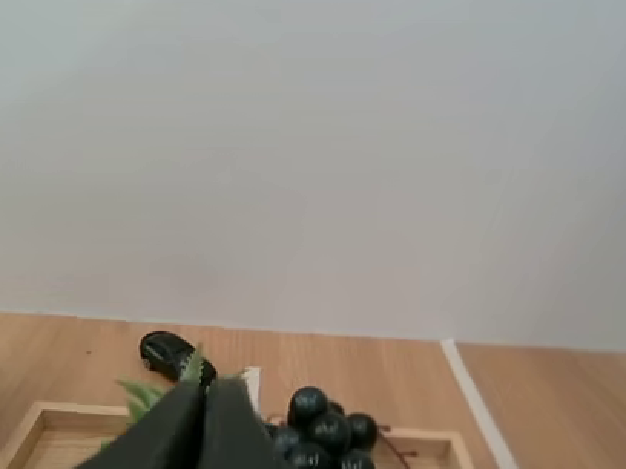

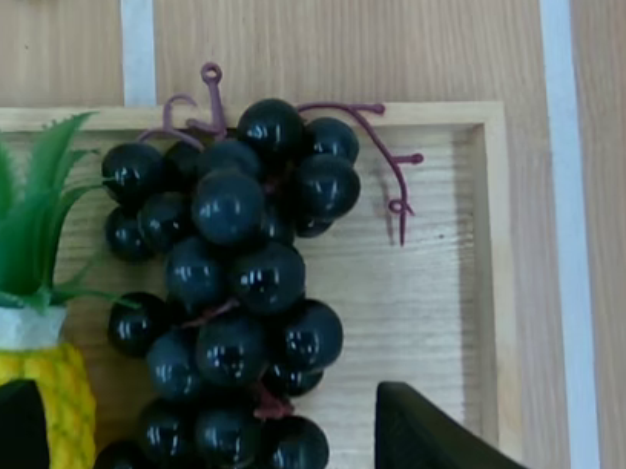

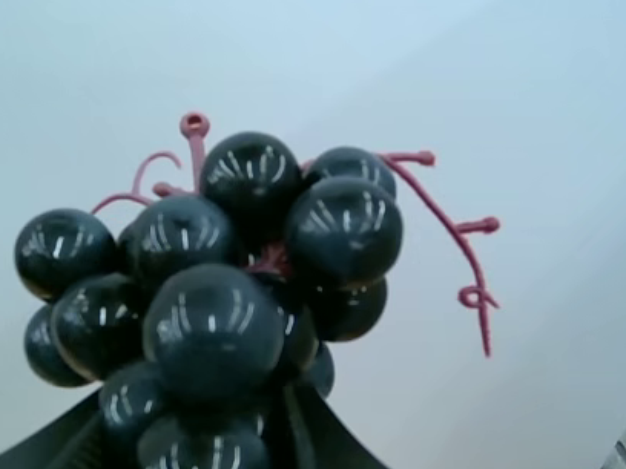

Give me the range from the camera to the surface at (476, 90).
Measured from the camera, the surface at (476, 90) is 13.3 inches away.

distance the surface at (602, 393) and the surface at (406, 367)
distance from the surface at (602, 393) to the surface at (406, 367) is roughly 7.6 inches

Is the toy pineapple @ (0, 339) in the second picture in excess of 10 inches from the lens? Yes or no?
no

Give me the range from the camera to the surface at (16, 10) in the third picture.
The distance from the camera to the surface at (16, 10) in the third picture comes out to 10.7 inches.

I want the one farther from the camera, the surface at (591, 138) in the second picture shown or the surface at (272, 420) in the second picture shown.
Comparing how far the surface at (591, 138) in the second picture shown and the surface at (272, 420) in the second picture shown are from the camera, the farther is the surface at (591, 138) in the second picture shown.

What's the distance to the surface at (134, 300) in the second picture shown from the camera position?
The distance between the lens and the surface at (134, 300) in the second picture shown is 7.1 inches.

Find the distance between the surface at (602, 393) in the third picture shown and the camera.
The camera is separated from the surface at (602, 393) in the third picture shown by 20.8 inches.

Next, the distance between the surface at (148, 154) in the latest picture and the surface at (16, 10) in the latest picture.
The distance from the surface at (148, 154) in the latest picture to the surface at (16, 10) in the latest picture is 3.7 inches.

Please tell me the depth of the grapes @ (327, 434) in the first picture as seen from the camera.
The photo places the grapes @ (327, 434) in the first picture at a depth of 11.3 inches.

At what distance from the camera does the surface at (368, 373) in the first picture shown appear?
Seen from the camera, the surface at (368, 373) in the first picture shown lies at a depth of 18.2 inches.

